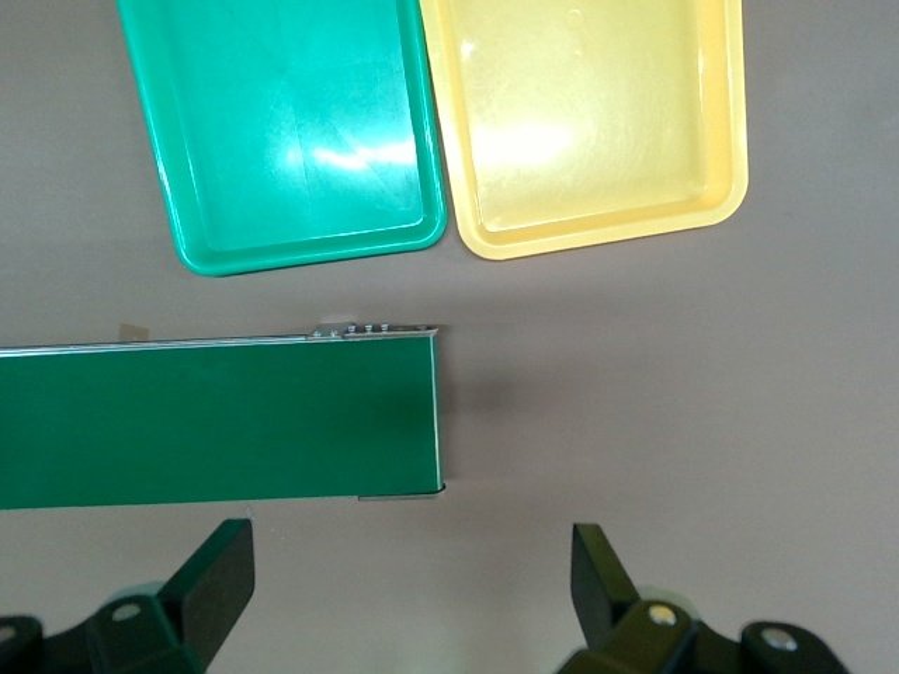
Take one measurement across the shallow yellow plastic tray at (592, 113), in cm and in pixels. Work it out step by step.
Physical size ≈ 26.4 cm
Edges: (443, 130), (744, 119)
Size in pixels = √((744 − 443)² + (130 − 119)²) = 301 px
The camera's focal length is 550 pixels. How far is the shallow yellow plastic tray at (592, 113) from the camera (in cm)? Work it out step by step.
Depth = focal length × physical size ÷ size in pixels = 550 × 26.4 ÷ 301 = 48.2 cm
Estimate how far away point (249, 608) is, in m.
0.613
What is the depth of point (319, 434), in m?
0.491
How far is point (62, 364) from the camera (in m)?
0.473
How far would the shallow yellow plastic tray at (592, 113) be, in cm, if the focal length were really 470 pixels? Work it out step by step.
Depth = focal length × physical size ÷ size in pixels = 470 × 26.4 ÷ 301 = 41.2 cm
